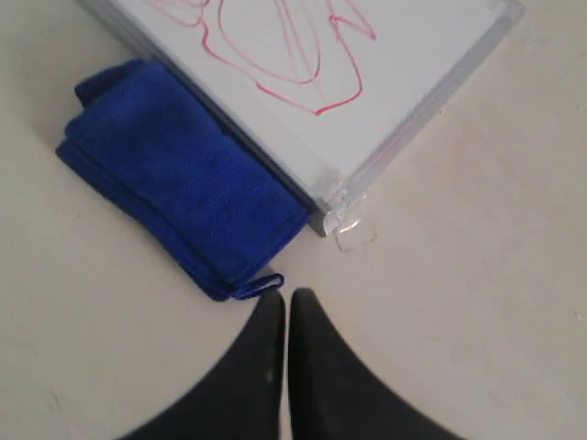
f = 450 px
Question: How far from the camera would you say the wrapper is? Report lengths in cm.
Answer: I can't answer that: there isn't a wrapper in the photo.

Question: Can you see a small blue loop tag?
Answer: yes

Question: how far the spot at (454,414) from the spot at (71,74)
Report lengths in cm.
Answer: 34.8cm

